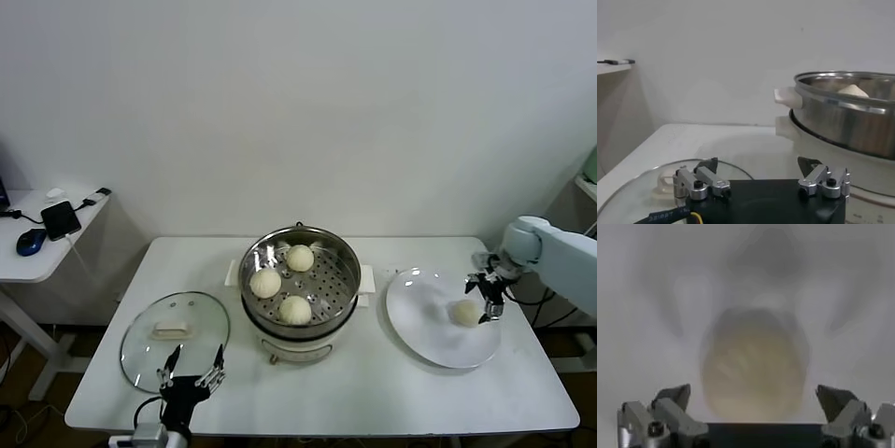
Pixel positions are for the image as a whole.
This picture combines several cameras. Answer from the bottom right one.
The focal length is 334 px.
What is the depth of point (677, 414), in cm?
16.4
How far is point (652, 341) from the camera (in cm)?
26.5
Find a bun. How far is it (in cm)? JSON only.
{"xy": [752, 364], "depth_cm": 27.1}
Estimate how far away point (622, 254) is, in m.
0.257
